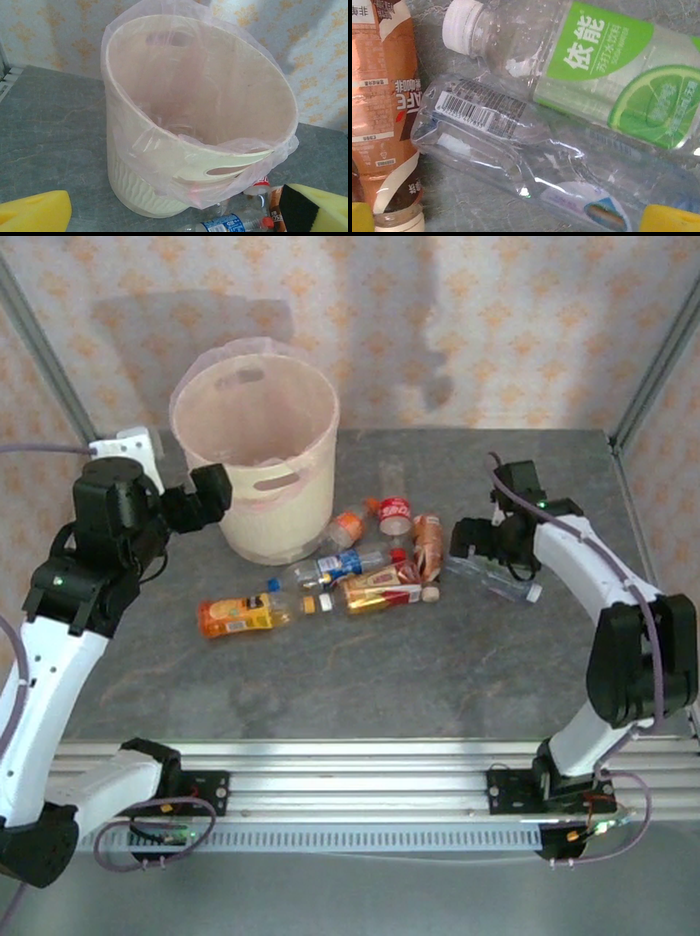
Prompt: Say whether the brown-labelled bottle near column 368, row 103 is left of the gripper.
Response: Yes.

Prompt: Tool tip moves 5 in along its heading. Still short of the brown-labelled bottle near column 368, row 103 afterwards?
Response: No.

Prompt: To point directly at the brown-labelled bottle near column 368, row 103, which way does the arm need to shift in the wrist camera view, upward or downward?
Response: Up.

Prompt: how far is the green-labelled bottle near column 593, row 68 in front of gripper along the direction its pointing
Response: About 2.2 in.

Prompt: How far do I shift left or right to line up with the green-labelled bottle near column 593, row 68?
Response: Right 1.6 in.

